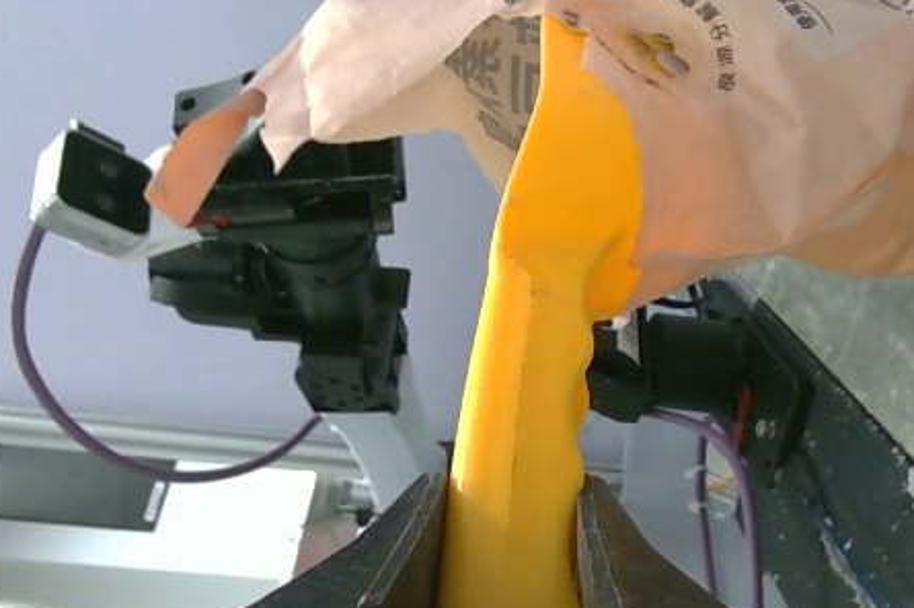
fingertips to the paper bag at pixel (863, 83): 144 millimeters
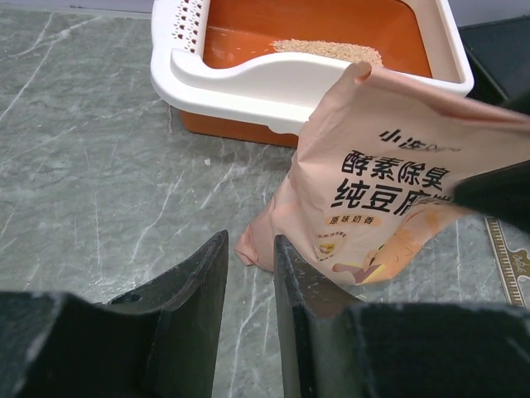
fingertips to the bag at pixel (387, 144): 114 millimeters
